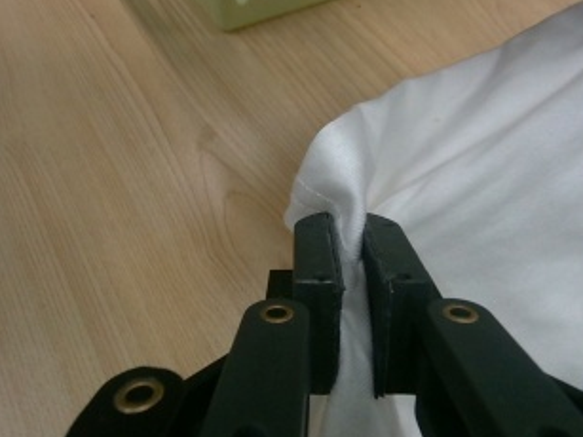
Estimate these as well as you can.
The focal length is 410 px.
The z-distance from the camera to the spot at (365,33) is 25.3 cm.
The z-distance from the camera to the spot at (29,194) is 18.3 cm.
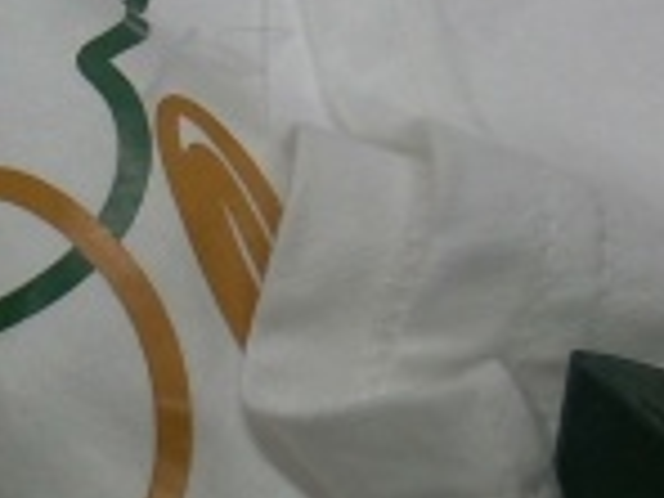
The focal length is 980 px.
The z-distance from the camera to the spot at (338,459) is 9.7 cm.
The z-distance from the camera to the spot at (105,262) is 11.2 cm.
